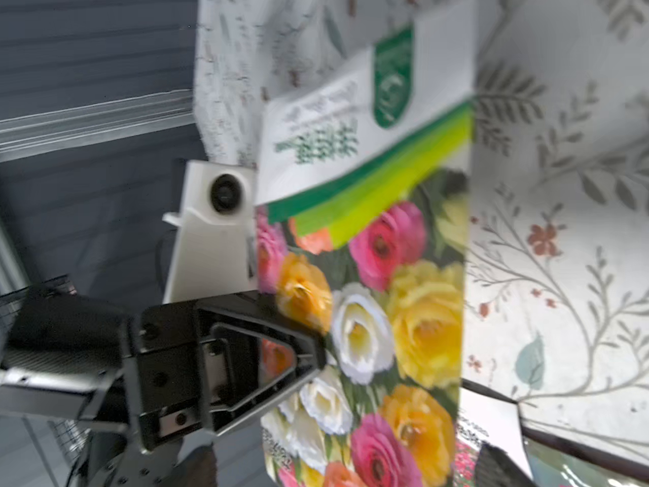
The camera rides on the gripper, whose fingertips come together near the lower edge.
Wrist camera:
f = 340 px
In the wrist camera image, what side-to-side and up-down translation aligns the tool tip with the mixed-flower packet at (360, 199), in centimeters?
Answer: Right by 0.2 cm, then up by 5.9 cm
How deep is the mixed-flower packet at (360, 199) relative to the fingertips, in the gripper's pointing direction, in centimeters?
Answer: Approx. 4.4 cm
